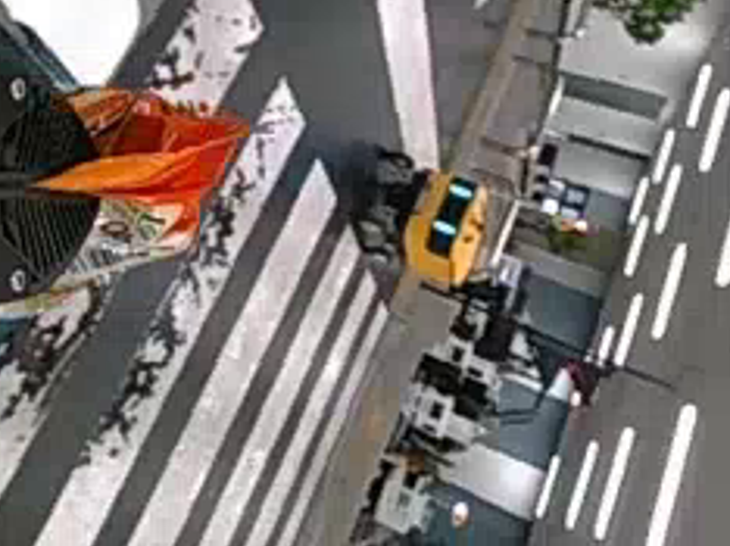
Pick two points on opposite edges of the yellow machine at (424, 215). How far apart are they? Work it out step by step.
Real size ~ 64.5 cm
Edge pixels: (407, 263), (441, 173)
Apparent size = sqrt((441 - 407)**2 + (263 - 173)**2) = 96 px
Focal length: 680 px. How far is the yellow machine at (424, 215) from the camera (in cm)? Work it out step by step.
Distance from the camera = focal length * real size / apparent size = 680 * 64.5 / 96 = 456.9 cm
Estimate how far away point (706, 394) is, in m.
5.46
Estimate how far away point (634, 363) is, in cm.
880.4
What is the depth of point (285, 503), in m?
5.11
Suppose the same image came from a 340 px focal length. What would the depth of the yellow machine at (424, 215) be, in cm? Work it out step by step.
Distance from the camera = focal length * real size / apparent size = 340 * 64.5 / 96 = 228.4 cm
